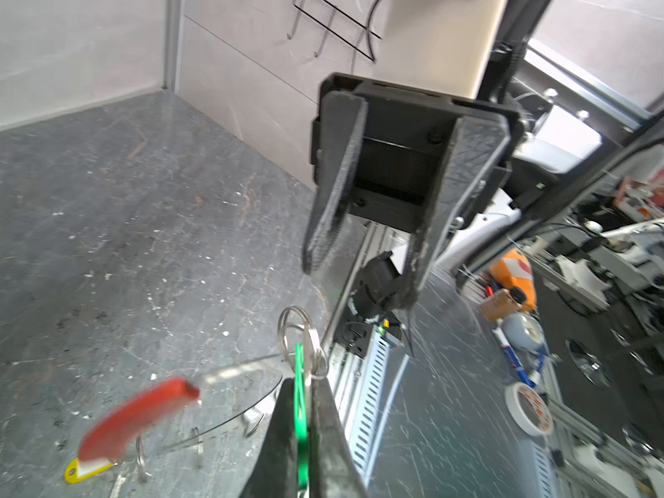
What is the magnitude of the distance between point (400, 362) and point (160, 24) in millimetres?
963

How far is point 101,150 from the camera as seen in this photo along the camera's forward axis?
0.533m

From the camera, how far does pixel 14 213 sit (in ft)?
1.284

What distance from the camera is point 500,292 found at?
0.773 metres

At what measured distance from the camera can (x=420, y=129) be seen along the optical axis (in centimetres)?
13.5

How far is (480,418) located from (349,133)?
26.18 inches

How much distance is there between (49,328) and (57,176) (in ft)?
0.918

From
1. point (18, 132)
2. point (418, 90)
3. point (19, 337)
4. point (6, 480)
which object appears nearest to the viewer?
point (418, 90)

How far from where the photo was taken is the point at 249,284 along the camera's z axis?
1.718 feet

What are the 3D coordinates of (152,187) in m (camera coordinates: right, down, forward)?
(-0.374, -0.119, 0.540)

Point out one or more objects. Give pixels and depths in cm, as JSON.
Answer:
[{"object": "oblong plastic green tag", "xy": [299, 390], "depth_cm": 8.2}]

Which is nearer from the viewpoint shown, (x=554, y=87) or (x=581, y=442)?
(x=554, y=87)

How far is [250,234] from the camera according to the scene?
23.45 inches

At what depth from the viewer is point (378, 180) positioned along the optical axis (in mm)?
163

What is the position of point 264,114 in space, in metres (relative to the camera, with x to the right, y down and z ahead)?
(-0.196, -0.366, 0.778)

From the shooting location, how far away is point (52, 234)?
40.3cm

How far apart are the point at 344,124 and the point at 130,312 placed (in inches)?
17.33

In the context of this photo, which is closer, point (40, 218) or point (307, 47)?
point (40, 218)
